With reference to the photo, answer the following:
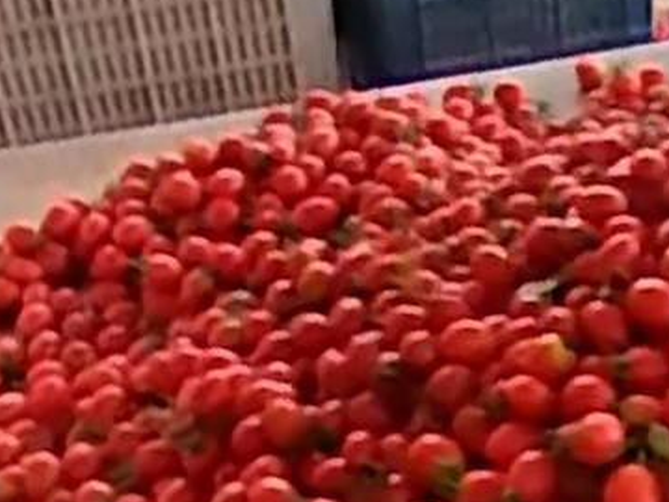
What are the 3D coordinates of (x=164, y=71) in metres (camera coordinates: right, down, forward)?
(-0.190, -0.201, 1.673)

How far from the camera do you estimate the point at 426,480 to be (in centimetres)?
67.6

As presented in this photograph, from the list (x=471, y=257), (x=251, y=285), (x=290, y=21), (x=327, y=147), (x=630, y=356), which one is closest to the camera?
(x=630, y=356)

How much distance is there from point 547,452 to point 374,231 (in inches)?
13.31

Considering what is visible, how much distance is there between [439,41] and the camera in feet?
5.399

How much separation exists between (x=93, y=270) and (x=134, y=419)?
22.1 cm

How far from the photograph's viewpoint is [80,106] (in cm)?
170.2

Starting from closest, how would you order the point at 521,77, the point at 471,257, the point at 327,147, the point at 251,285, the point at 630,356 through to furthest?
the point at 630,356, the point at 471,257, the point at 251,285, the point at 327,147, the point at 521,77

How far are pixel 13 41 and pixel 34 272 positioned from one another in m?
0.615

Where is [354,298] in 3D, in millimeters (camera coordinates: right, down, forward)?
(12, 28, 864)

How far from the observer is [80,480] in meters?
0.883

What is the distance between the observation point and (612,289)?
0.707 metres

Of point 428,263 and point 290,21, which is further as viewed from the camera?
point 290,21

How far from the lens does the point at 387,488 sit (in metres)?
0.699

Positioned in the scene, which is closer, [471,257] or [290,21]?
[471,257]

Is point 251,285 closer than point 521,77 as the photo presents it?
Yes

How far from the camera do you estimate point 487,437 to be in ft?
2.257

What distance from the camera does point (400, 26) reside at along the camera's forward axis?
66.72 inches

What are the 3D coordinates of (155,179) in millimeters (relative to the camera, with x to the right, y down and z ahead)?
(-136, -55, 1140)

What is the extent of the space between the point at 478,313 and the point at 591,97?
0.526m

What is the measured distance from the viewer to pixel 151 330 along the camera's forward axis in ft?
3.360

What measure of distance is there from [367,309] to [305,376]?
52 mm

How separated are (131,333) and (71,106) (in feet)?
2.379
